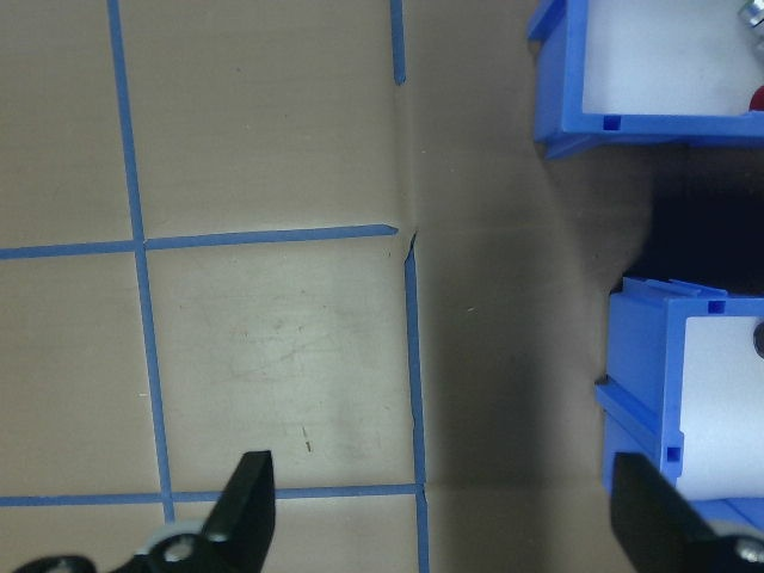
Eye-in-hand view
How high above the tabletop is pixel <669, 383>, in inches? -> 5.0 inches.
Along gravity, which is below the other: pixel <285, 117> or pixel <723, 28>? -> Pixel <285, 117>.
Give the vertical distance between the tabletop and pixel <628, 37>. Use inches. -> 0.8 inches.
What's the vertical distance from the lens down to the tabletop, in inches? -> 19.2 inches.
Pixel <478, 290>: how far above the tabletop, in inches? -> 0.0 inches.
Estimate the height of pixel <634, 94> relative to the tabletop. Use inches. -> 0.9 inches.
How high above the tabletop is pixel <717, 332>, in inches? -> 0.7 inches.
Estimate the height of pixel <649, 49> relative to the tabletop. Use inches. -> 0.8 inches.
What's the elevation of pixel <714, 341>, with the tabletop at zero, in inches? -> 0.7 inches.
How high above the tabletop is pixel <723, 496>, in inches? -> 0.8 inches.
